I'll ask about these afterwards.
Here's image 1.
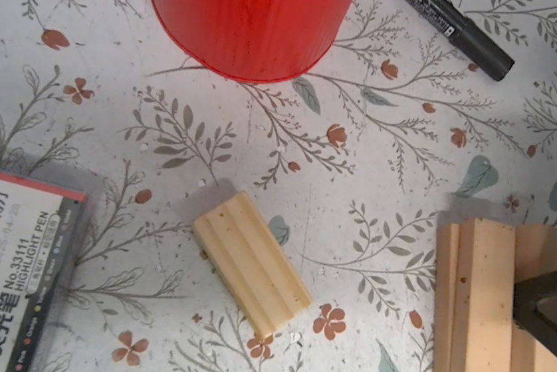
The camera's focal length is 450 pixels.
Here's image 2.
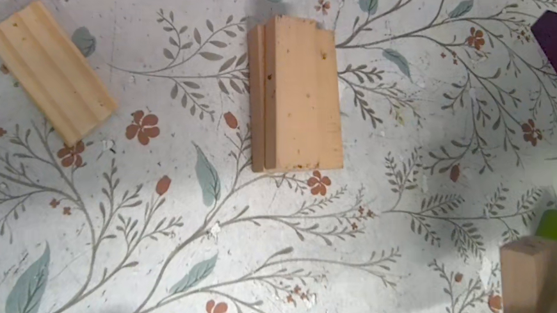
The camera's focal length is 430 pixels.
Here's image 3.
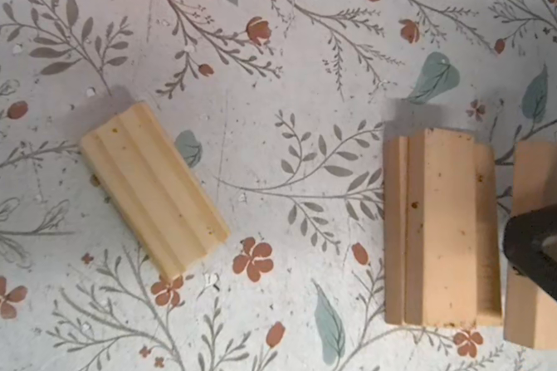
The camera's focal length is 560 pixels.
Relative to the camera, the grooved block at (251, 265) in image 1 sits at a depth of 8.1 inches.
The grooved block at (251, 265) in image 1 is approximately 1.2 inches in width.
